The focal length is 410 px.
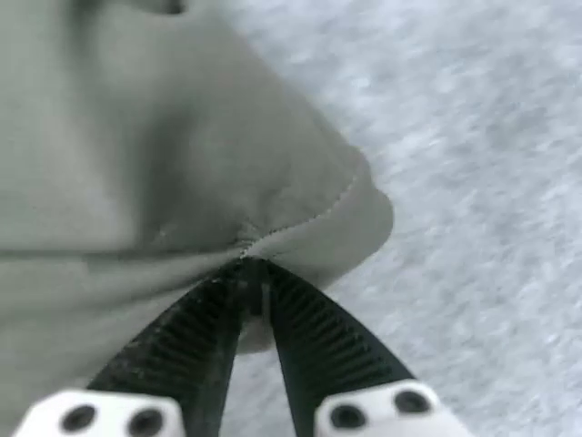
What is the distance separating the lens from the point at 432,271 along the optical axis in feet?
0.458

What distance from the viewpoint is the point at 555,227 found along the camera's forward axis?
14.6 cm

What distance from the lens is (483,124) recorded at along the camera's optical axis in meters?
0.124

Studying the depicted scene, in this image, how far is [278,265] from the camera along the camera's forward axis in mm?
126

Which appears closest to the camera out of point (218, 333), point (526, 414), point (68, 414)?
point (68, 414)

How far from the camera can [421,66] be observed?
11.3cm

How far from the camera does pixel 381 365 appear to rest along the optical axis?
0.286 feet

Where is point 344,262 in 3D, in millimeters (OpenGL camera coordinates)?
(18, -16, -129)

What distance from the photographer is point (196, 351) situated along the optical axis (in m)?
0.092

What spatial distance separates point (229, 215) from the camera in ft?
0.386

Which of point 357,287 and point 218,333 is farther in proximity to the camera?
point 357,287

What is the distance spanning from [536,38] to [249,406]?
147 millimetres

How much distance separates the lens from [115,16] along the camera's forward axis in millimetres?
93

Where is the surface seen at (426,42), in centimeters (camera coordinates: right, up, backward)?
(3.8, 4.6, -11.1)

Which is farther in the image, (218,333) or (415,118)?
(415,118)

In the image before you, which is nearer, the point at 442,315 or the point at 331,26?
the point at 331,26

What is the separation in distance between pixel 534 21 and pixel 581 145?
0.151 feet

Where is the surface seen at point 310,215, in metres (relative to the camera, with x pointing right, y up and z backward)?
(0.007, -0.001, -0.119)

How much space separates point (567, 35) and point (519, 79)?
0.062 feet

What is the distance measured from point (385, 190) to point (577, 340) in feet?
0.386

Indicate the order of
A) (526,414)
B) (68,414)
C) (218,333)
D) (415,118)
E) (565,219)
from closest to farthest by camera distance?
1. (68,414)
2. (218,333)
3. (415,118)
4. (565,219)
5. (526,414)

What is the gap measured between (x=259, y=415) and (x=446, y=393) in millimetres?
74

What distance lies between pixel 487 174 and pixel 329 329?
7.4 cm
